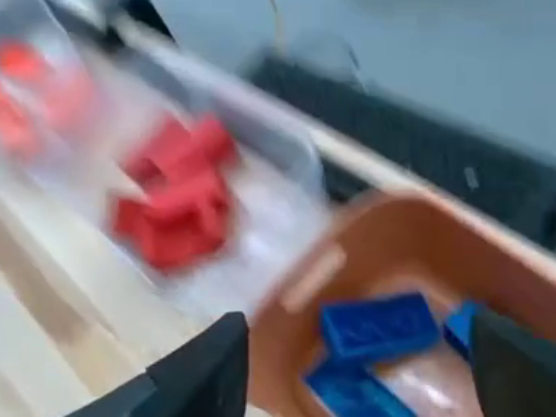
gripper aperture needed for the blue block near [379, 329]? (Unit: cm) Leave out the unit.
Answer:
3.4
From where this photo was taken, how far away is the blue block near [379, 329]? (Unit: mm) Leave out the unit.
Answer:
267
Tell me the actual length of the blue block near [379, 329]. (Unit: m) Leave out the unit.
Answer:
0.065
